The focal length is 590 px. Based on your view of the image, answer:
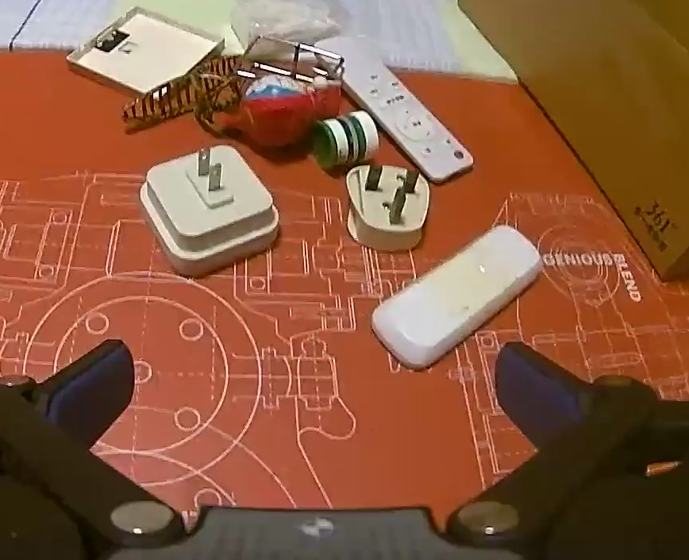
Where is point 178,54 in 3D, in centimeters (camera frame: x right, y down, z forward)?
(-12.4, -16.7, 40.7)

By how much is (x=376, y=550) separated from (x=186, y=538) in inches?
0.85

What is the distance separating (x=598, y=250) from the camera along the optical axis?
1.218ft

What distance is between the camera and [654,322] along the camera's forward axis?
0.344m

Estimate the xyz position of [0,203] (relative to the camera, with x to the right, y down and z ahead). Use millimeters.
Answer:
(-202, -40, 305)

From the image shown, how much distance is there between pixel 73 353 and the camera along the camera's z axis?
0.875 ft

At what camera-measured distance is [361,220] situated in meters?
0.328

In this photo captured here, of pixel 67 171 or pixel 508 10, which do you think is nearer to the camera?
pixel 67 171

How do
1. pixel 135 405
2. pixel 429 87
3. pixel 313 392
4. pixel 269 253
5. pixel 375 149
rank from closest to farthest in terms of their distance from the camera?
pixel 135 405
pixel 313 392
pixel 269 253
pixel 375 149
pixel 429 87

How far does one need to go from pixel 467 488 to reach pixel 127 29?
0.402 metres

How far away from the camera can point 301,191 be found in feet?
1.165

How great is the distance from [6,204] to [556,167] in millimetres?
375

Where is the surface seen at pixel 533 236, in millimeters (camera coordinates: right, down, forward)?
(122, -26, 369)

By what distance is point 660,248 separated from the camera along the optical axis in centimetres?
36.0

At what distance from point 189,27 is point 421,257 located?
0.850ft

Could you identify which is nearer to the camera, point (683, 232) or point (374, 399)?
point (374, 399)

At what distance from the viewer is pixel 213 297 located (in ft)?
0.991

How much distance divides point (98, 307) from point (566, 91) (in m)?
0.359

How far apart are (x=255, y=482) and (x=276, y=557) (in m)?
0.205

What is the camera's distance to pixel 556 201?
391mm

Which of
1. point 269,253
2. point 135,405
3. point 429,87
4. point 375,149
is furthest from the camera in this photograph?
point 429,87

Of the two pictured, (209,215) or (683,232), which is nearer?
(209,215)

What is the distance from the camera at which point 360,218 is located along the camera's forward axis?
0.327 metres
